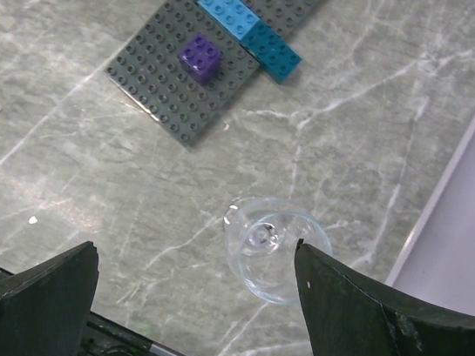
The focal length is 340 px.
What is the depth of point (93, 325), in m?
0.43
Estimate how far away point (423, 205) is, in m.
0.42
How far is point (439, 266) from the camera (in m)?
0.42
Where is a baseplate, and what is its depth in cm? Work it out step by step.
Location: (147, 71)
Edge pixels: (140, 29), (223, 105)
Apparent size = sqrt((223 - 140)^2 + (105 - 29)^2) = 113 px
True size: about 12.8 cm
Distance from the camera = focal length * true size / apparent size = 340 * 12.8 / 113 = 38.5 cm
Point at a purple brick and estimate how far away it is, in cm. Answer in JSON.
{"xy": [200, 58], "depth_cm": 34.7}
